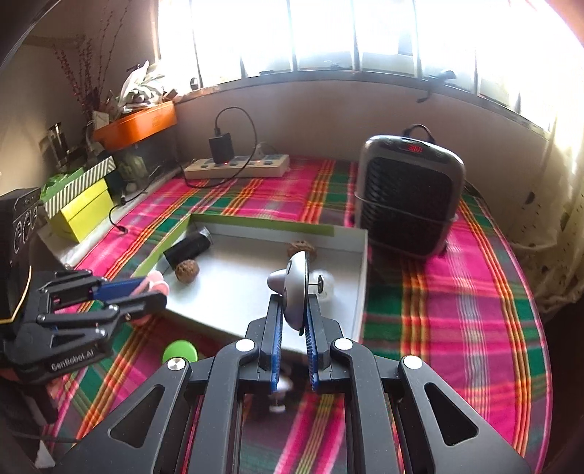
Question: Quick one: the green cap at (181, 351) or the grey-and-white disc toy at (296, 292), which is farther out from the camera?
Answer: Out of the grey-and-white disc toy at (296, 292) and the green cap at (181, 351), the one further from the camera is the green cap.

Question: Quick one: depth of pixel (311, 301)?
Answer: Pixel (311, 301) lies at roughly 11.1 cm from the camera.

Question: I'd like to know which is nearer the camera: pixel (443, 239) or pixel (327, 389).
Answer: Depth-wise, of pixel (443, 239) and pixel (327, 389), the nearer is pixel (327, 389).

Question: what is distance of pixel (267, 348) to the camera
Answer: The range from the camera to pixel (267, 348) is 7.8 cm.

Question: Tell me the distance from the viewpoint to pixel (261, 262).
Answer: The picture puts pixel (261, 262) at a depth of 26.3 cm.

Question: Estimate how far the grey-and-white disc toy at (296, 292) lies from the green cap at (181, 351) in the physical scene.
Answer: The estimated distance from the grey-and-white disc toy at (296, 292) to the green cap at (181, 351) is 12.2 cm.

